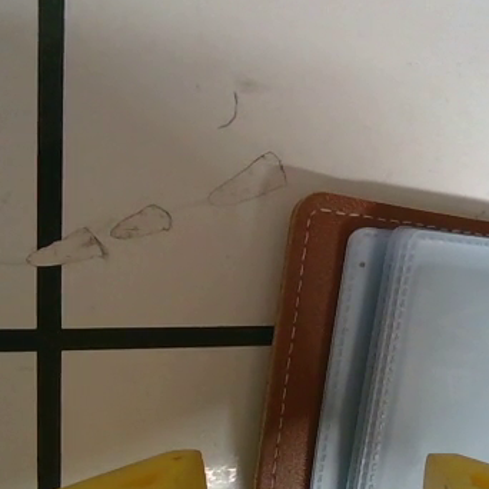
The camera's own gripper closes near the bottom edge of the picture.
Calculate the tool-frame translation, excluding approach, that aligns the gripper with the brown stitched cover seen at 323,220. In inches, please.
0.1 in to the right / 1.4 in up

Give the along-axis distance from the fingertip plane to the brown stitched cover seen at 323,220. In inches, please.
1.1 in

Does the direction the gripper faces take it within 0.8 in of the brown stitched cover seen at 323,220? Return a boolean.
False

